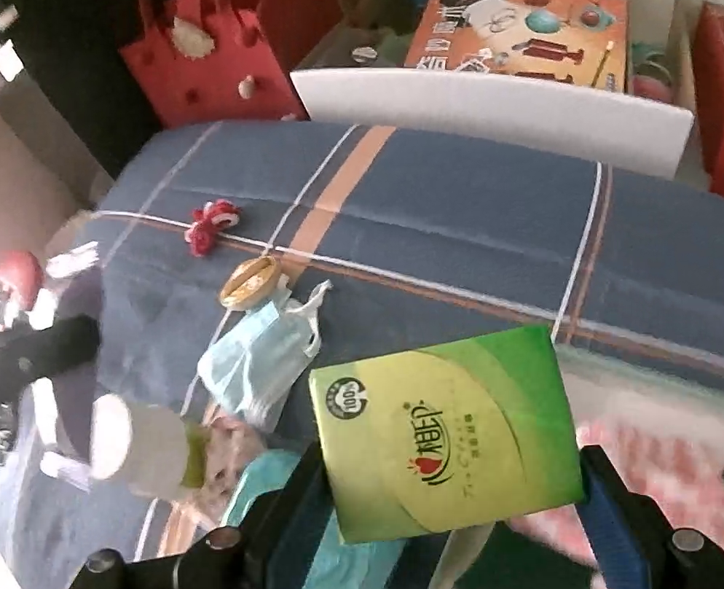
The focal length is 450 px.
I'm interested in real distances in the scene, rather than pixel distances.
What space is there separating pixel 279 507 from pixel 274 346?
8.68 inches

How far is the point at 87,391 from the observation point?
0.516 ft

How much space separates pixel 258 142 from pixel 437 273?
27.4 cm

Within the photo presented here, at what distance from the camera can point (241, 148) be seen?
47.0 centimetres

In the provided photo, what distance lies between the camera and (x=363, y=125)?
0.436 m

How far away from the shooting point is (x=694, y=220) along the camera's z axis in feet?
0.901

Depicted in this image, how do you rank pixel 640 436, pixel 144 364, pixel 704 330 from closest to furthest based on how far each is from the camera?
pixel 640 436, pixel 704 330, pixel 144 364

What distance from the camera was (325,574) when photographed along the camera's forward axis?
16.3 centimetres

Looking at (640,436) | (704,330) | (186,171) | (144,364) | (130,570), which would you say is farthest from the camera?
(186,171)

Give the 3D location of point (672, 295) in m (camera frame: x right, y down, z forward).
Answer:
(0.209, -0.003, 0.252)

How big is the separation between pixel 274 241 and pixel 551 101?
0.270 meters

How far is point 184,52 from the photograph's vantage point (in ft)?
1.641

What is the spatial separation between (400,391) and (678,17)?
0.613 metres

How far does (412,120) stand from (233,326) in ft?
0.879

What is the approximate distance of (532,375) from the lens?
4.06 inches

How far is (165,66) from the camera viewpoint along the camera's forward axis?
53.9 centimetres

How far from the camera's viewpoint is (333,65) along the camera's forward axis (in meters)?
0.463

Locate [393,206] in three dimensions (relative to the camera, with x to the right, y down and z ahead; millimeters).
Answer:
(24, -71, 358)

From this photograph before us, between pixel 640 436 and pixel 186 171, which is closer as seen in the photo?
pixel 640 436

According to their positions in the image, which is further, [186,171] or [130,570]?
[186,171]

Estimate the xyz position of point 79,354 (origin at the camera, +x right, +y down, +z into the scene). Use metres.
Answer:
(-0.118, 0.021, 0.156)

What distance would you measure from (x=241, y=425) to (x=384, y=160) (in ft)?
0.841

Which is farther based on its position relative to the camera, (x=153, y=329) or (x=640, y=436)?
(x=153, y=329)
